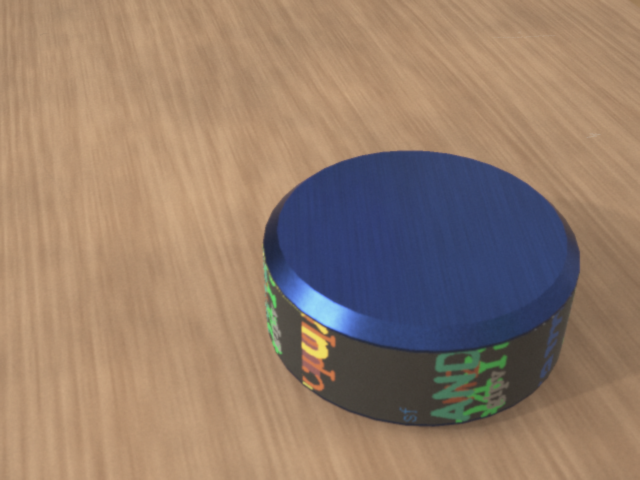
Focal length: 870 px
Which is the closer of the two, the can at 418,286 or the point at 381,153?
can at 418,286

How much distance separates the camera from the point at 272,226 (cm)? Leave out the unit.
23.6

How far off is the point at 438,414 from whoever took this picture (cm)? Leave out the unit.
21.5

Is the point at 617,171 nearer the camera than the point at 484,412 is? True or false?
false

